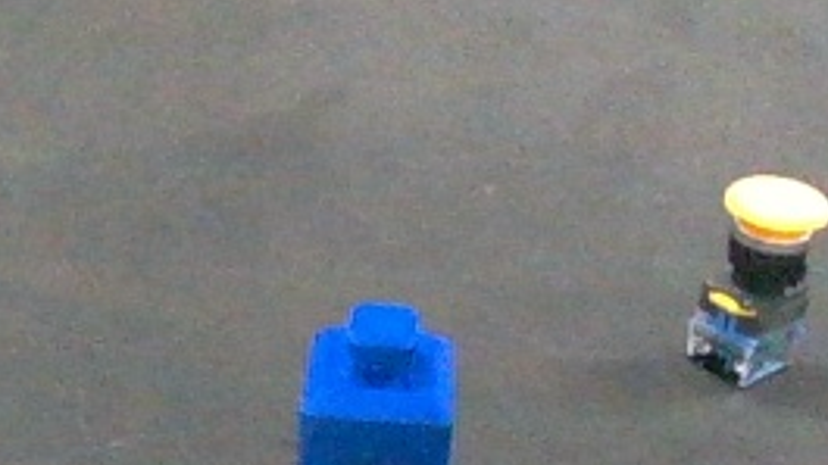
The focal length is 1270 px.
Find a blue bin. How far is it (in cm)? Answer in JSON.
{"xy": [376, 419], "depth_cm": 37.2}
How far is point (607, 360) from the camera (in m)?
0.529
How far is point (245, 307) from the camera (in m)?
0.565
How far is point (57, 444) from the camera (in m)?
0.474
